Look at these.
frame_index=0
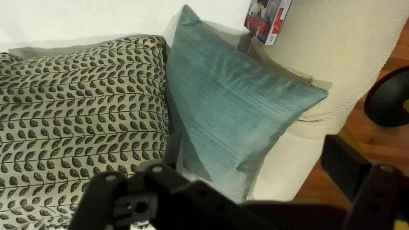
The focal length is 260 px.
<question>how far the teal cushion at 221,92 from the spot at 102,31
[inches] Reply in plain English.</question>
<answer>I'd say 13.8 inches.</answer>
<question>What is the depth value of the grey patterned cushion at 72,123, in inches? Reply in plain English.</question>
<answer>19.8 inches, roughly.</answer>
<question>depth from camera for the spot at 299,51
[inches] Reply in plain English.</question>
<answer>21.4 inches.</answer>
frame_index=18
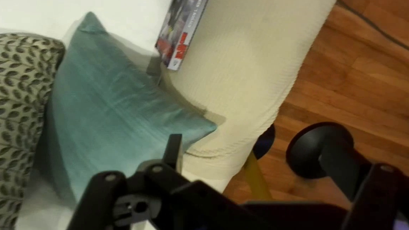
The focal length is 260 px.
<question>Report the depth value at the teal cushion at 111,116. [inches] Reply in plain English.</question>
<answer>About 18.4 inches from the camera.</answer>
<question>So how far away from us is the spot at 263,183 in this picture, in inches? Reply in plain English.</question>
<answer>Looks like 38.6 inches.</answer>
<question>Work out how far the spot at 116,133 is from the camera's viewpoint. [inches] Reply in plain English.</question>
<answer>It's about 18.2 inches away.</answer>
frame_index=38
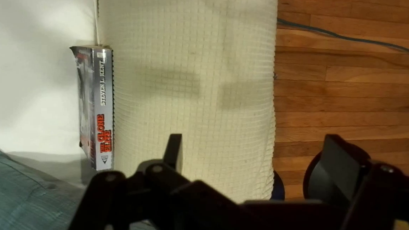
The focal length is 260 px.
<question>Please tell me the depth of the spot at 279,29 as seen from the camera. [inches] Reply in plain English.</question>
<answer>Close to 38.4 inches.</answer>
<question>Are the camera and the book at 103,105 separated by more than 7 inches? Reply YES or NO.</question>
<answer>YES</answer>
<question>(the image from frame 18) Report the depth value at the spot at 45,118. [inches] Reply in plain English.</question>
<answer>Around 21.0 inches.</answer>
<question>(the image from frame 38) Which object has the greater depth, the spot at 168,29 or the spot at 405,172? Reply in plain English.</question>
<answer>The spot at 405,172 is more distant.</answer>
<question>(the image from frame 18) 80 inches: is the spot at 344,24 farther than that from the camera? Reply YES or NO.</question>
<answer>NO</answer>
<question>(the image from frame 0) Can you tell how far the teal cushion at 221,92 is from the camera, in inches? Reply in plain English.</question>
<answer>It's 21.7 inches away.</answer>
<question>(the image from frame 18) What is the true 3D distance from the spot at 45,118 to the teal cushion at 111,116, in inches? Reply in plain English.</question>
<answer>Straight line: 6.8 inches.</answer>
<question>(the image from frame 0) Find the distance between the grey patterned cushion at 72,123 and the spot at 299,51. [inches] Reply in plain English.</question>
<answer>That's roughly 18.8 inches.</answer>
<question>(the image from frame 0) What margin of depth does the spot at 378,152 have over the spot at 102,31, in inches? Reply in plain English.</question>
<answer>35.4 inches farther.</answer>
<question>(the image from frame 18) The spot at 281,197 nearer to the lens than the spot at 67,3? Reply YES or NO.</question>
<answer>NO</answer>
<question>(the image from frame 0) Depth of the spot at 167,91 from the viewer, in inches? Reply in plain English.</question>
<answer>I'd say 25.0 inches.</answer>
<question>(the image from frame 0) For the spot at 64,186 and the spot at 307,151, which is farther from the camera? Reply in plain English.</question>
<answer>That's the spot at 307,151.</answer>
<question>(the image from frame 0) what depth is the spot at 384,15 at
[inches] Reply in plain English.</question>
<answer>Its depth is about 18.5 inches.</answer>
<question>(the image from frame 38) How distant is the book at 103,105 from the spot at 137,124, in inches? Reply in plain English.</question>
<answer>Best guess: 2.9 inches.</answer>
